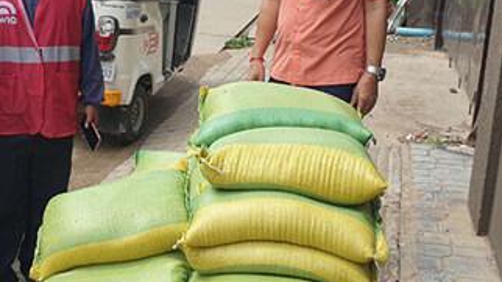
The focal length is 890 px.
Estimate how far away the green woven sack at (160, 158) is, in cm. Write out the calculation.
Opposite edges: (133, 159), (187, 160)
Actual size ≈ 20.6 cm
Size in the image = √((187 - 133)² + (160 - 159)²) = 54 px
Distance from the camera = focal length · actual size / size in the image = 890 · 20.6 / 54 = 339.5 cm
